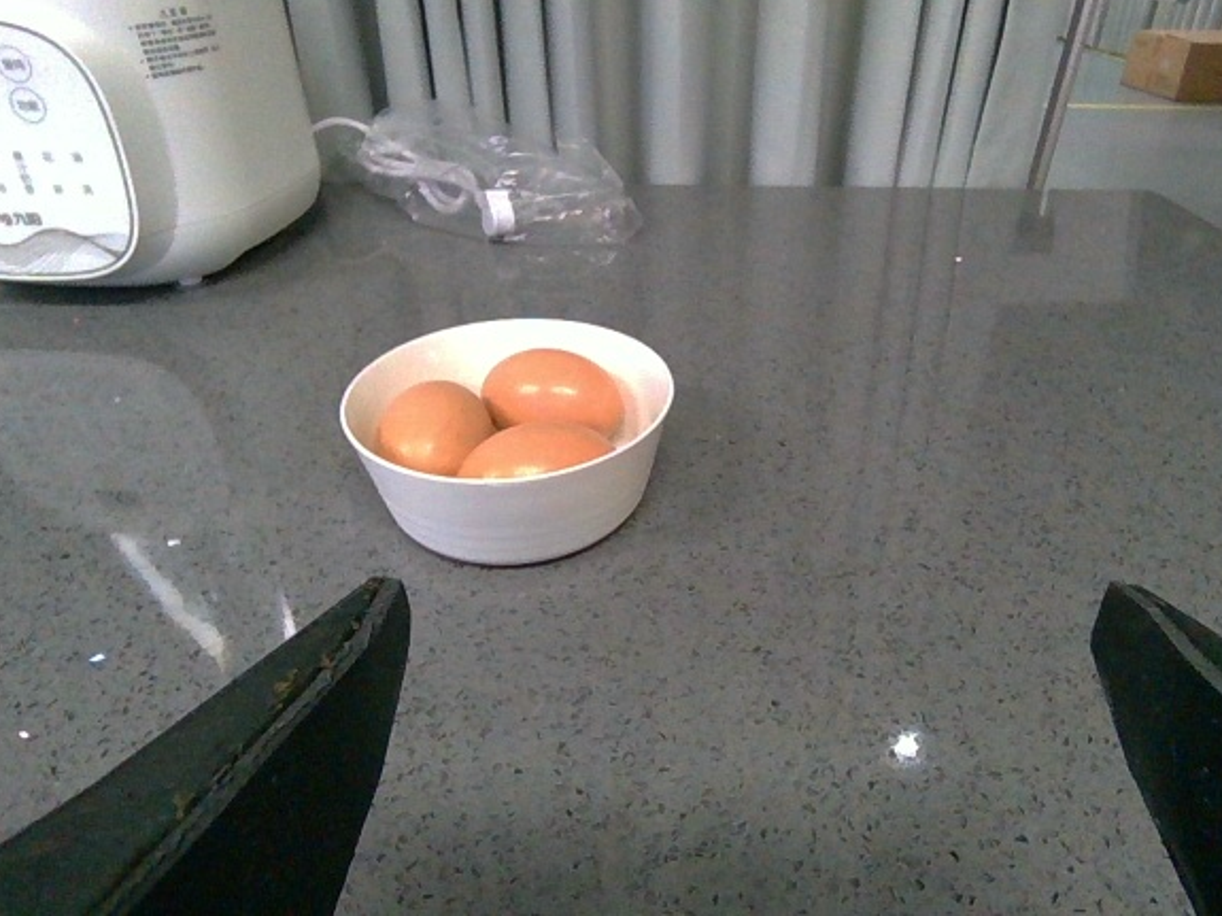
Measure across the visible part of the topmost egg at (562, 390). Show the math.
Real span ≈ 5.4 cm
Endpoints: (484, 383), (619, 396)
Span in pixels = √((619 − 484)² + (396 − 383)²) = 136 px
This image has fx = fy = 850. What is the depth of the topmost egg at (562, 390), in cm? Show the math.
Depth = focal length × real span ÷ span in pixels = 850 × 5.4 ÷ 136 = 33.8 cm
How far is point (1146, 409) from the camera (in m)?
0.396
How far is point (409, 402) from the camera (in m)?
0.310
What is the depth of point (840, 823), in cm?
21.2
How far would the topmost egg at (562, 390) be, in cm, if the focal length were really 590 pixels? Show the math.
Depth = focal length × real span ÷ span in pixels = 590 × 5.4 ÷ 136 = 23.4 cm
